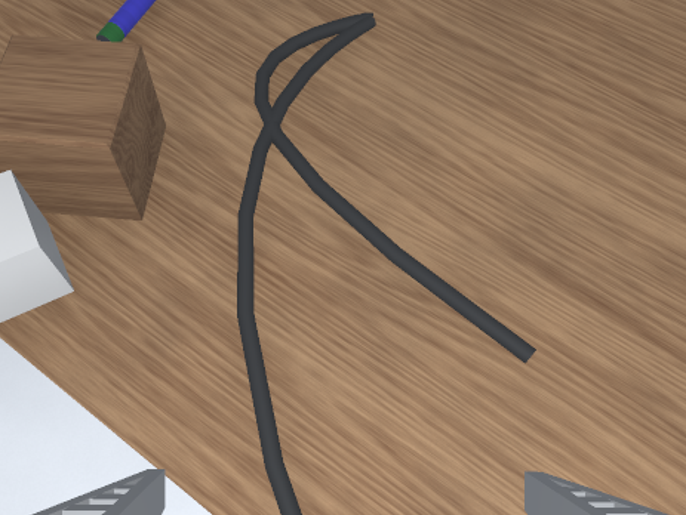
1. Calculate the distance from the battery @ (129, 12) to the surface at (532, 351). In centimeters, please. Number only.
25.2
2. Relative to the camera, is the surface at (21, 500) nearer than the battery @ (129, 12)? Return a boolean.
true
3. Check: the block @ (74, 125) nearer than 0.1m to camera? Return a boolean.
false
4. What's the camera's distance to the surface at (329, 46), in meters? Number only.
0.318
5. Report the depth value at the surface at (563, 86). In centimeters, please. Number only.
32.1
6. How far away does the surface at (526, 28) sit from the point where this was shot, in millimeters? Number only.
339
